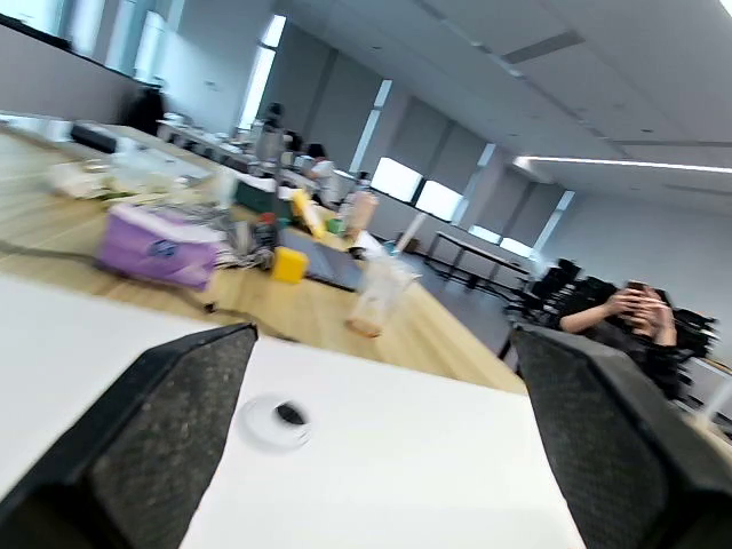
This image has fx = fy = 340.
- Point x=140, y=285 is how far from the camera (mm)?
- 438 millimetres
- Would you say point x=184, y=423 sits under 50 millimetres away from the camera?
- no
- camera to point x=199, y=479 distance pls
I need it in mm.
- 70 millimetres
